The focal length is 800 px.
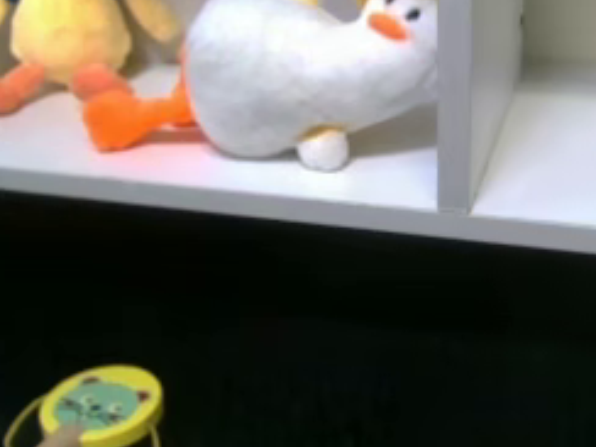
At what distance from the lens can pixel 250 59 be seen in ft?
1.132

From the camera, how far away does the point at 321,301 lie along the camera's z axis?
42.3 cm

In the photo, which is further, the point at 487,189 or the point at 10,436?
the point at 10,436

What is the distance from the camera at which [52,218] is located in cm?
53.2

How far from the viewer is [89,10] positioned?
0.459 metres

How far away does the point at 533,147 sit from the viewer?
36.3 cm

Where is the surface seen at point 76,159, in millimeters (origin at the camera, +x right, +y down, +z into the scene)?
(-103, -30, 392)

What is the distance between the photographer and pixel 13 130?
1.410ft

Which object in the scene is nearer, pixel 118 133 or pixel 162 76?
pixel 118 133

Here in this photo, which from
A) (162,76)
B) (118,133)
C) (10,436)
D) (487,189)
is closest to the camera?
(487,189)

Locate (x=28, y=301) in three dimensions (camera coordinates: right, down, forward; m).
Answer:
(-0.143, 0.042, 0.452)

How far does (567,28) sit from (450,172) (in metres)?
0.200

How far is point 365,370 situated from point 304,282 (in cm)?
8.1

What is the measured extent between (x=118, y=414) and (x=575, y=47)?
0.325 metres

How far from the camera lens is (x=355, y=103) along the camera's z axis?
0.342 meters

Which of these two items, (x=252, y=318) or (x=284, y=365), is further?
(x=252, y=318)

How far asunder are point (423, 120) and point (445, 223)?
8.8 cm

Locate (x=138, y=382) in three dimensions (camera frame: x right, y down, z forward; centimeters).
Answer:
(-6.8, 6.9, 36.2)

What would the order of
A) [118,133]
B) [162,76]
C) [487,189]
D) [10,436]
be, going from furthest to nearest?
[162,76], [118,133], [10,436], [487,189]

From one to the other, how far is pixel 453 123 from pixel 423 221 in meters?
0.043

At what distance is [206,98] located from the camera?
36.1cm

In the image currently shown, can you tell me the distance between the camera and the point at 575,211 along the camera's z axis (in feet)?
1.012

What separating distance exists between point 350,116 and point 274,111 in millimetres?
33
